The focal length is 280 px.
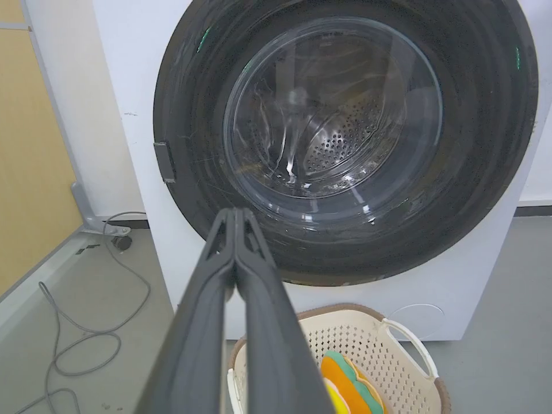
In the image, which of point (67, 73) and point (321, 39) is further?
point (67, 73)

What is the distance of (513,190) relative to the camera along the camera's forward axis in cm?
46.7

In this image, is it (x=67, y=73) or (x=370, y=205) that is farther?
(x=67, y=73)

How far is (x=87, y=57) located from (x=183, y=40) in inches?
29.25

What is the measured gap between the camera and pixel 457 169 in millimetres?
414

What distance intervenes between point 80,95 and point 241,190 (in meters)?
0.800

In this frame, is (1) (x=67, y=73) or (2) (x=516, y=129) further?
(1) (x=67, y=73)

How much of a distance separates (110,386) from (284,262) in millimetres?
495

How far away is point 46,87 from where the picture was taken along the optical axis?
0.827 m

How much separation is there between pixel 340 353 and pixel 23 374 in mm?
738

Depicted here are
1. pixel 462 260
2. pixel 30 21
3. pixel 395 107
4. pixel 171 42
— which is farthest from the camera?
pixel 30 21

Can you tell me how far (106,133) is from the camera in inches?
36.63

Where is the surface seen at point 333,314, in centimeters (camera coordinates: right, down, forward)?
(10.9, 20.8, 56.4)

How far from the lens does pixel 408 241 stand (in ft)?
1.538

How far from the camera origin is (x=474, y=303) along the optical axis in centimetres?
58.7

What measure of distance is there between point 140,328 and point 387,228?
0.657 meters

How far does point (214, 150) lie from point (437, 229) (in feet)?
1.187

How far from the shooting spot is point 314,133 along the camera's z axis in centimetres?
46.5

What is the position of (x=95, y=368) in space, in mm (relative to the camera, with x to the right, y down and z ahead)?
(-424, 385, 612)

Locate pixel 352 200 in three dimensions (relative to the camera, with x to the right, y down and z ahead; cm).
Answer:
(13.0, -1.0, 50.9)

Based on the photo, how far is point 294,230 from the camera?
1.608ft

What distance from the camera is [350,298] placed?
1.880 feet

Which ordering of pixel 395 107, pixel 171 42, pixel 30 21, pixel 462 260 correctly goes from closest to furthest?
pixel 171 42, pixel 395 107, pixel 462 260, pixel 30 21
